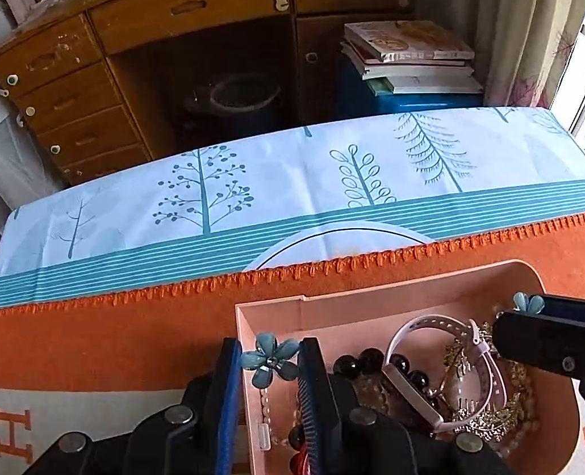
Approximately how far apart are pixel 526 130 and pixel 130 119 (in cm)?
98.6

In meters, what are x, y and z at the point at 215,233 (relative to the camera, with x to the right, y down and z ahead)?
(-0.058, -0.003, 0.260)

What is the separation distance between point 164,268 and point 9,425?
187 millimetres

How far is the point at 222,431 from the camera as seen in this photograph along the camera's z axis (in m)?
0.07

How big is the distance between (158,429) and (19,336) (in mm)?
247

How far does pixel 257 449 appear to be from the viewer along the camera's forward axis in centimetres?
14.0

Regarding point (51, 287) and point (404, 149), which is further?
point (404, 149)

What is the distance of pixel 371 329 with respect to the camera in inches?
8.14

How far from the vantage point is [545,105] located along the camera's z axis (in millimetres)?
490

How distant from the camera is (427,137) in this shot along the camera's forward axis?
0.31 metres

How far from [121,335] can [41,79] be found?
91.5cm

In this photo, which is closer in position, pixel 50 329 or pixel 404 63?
pixel 50 329

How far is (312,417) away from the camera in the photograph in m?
0.08

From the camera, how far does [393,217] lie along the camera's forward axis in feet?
0.84

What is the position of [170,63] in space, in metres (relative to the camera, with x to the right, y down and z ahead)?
(-0.410, -0.618, 1.059)

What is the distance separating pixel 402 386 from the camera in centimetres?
15.4

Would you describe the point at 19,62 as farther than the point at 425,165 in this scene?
Yes

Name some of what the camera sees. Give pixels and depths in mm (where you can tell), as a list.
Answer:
- wooden desk (209, 8): 703 mm
- blue flower earring (269, 364): 127 mm
- white watch strap (431, 331)
- pink tray (385, 294): 182 mm
